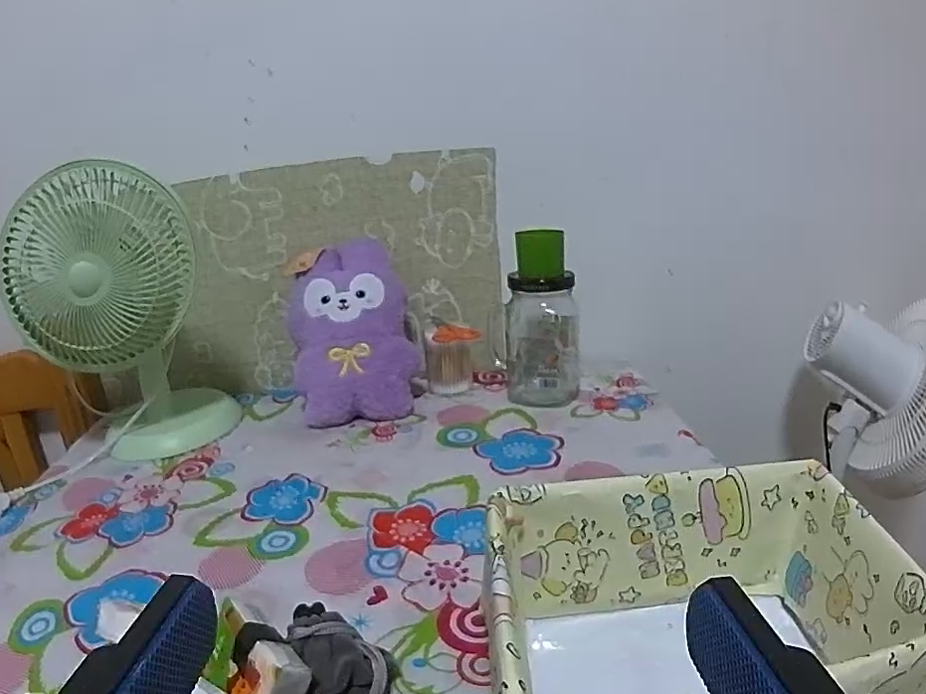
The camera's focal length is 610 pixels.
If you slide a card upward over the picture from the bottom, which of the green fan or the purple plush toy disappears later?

The green fan.

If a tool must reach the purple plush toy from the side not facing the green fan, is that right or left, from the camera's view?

Right.

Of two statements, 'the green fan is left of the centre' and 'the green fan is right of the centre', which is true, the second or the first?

The first.

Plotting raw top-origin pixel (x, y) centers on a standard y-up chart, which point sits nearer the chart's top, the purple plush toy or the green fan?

The purple plush toy.

